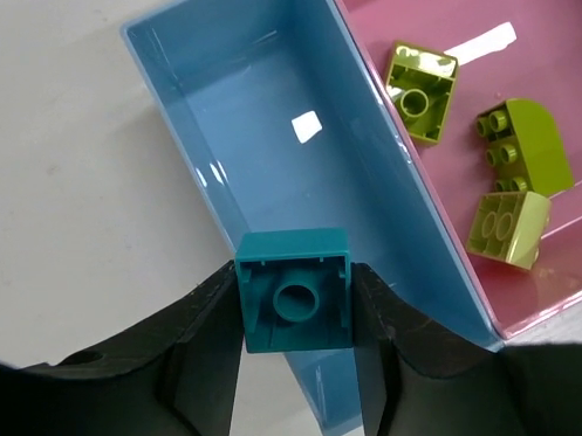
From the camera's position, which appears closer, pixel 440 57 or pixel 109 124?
pixel 440 57

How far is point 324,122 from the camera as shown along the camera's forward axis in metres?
0.233

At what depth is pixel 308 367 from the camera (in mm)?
193

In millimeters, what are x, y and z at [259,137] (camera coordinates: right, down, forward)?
(-16, -41, 233)

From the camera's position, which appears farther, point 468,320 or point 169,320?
point 468,320

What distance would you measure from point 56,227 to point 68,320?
4.8cm

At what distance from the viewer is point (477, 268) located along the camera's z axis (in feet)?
0.748

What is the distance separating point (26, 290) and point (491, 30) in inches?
10.75

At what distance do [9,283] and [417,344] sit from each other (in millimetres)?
229

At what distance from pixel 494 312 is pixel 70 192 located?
20.8cm

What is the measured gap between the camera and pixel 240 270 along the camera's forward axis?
0.131m

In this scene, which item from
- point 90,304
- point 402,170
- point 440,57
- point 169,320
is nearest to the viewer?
point 169,320

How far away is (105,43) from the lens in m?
0.237

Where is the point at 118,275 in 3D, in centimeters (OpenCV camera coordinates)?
(-8.7, 2.9, 23.7)

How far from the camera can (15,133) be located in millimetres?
237

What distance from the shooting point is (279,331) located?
137mm

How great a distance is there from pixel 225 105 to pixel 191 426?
0.589 feet

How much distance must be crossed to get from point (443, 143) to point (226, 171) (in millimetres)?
111

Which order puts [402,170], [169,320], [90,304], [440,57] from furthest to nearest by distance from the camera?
[90,304] > [440,57] > [402,170] > [169,320]

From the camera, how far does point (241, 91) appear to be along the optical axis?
0.234 m

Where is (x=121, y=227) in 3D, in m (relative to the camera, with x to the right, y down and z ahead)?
(-0.086, 0.005, 0.237)

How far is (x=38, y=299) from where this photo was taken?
237mm

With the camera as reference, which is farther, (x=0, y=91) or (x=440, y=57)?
(x=0, y=91)
